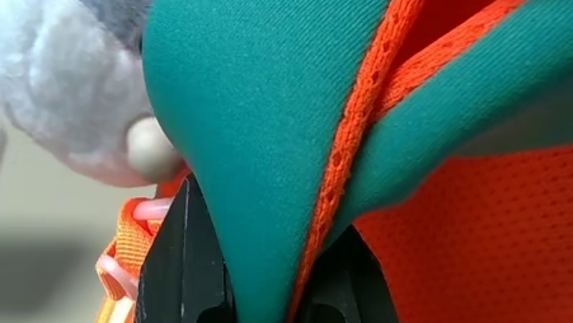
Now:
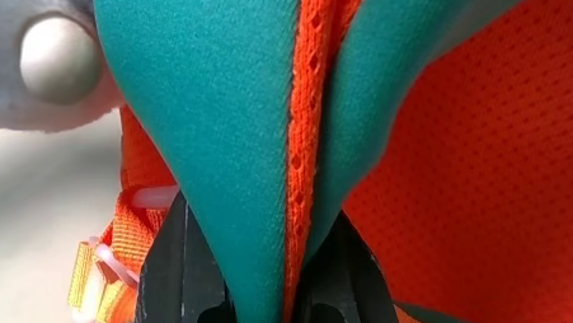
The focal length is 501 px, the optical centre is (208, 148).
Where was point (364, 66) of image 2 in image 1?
moved
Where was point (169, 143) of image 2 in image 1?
moved
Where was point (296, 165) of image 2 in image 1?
moved
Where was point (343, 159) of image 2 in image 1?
moved
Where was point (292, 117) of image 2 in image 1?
moved
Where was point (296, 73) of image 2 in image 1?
moved
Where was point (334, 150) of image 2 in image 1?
moved
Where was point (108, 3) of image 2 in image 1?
moved
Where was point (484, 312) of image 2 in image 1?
out of view
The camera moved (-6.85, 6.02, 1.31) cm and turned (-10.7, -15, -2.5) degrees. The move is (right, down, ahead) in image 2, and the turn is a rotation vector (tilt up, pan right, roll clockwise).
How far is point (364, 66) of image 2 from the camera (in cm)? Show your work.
Match in image 1: it moved, so can't triangulate
Depth by eye ≈ 6.8 cm
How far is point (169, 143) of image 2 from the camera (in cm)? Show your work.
Match in image 1: it moved, so can't triangulate
Depth by eye ≈ 8.4 cm
